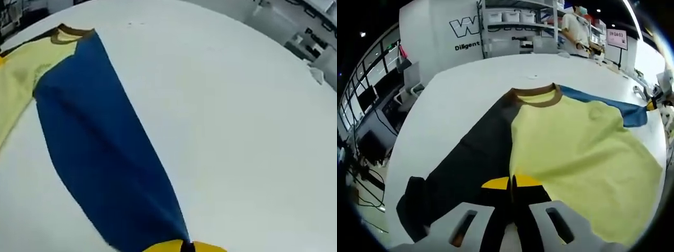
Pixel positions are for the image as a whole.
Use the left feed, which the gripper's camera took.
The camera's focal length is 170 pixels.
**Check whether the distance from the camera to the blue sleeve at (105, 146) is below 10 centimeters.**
No.

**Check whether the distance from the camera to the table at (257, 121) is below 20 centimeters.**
No.

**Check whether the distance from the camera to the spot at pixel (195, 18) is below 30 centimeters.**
No.

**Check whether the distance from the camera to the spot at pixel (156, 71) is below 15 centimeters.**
No.

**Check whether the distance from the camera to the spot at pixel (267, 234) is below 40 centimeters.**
Yes.

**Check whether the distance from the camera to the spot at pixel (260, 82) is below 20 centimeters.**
No.

